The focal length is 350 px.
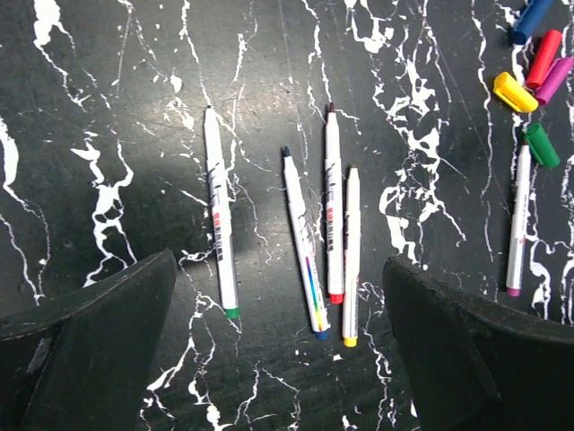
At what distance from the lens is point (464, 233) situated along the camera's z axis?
0.931 ft

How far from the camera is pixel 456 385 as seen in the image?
0.086 meters

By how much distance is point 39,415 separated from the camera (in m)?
0.071

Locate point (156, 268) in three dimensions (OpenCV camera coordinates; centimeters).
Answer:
(-4.6, 1.9, 12.9)

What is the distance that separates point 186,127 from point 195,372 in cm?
15.5

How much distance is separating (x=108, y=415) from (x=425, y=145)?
249mm

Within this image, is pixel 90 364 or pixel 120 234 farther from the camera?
pixel 120 234

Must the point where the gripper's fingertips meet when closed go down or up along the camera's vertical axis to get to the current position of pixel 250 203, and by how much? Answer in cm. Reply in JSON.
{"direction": "up", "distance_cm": 2.8}

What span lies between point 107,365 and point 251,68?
0.176 m

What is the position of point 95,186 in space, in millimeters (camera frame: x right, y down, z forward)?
(-102, -17, 193)

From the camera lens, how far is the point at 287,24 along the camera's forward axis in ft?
0.699

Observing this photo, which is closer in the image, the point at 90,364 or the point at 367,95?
the point at 90,364

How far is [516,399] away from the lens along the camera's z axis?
0.212 ft

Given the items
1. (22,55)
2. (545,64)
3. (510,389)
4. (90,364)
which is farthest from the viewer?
(545,64)

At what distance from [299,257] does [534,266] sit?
235 millimetres

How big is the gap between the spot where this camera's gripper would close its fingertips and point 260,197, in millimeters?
83

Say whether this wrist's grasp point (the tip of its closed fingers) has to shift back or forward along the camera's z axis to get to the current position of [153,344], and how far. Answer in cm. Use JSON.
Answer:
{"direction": "back", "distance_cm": 2.2}

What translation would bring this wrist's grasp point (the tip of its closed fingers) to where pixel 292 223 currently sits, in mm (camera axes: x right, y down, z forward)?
(10, -15, 79)

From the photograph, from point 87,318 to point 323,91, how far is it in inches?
7.58

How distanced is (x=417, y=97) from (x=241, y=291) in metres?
0.183

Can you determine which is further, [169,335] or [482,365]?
[169,335]

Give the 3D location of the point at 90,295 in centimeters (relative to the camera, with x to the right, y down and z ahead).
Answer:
(-5.2, 2.1, 9.6)

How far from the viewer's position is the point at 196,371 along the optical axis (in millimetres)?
229

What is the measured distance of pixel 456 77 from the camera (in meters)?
0.258

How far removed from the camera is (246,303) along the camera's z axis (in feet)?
0.764

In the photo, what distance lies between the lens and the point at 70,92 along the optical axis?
0.183m

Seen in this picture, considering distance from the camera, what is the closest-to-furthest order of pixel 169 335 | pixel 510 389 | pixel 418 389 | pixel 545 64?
pixel 510 389 → pixel 418 389 → pixel 169 335 → pixel 545 64
